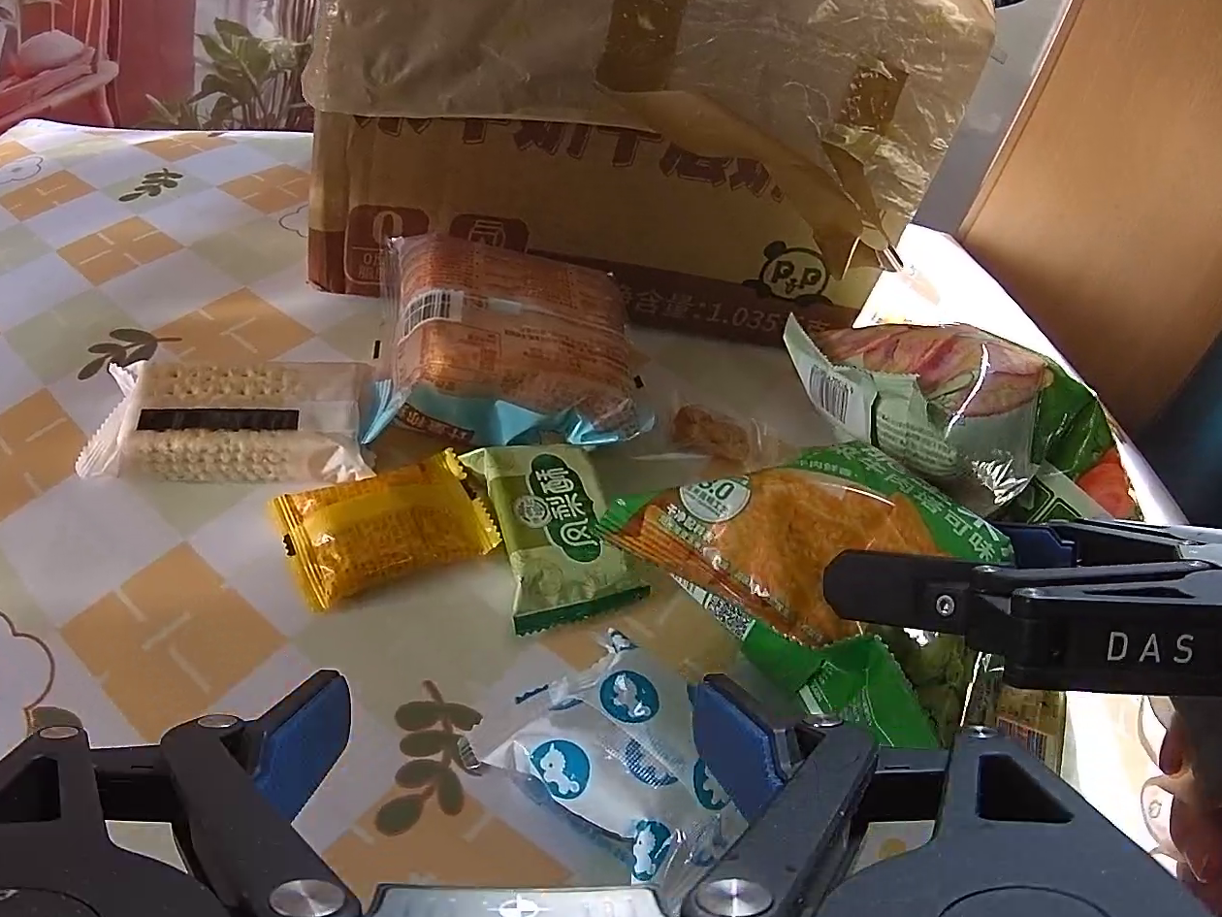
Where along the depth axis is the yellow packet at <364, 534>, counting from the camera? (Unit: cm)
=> 22.9
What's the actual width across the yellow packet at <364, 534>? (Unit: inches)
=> 1.4
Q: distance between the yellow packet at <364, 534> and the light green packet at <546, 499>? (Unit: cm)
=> 6.3
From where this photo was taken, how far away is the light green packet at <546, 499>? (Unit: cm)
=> 24.8
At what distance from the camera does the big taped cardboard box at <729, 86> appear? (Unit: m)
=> 0.251
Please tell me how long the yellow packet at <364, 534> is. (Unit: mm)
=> 67
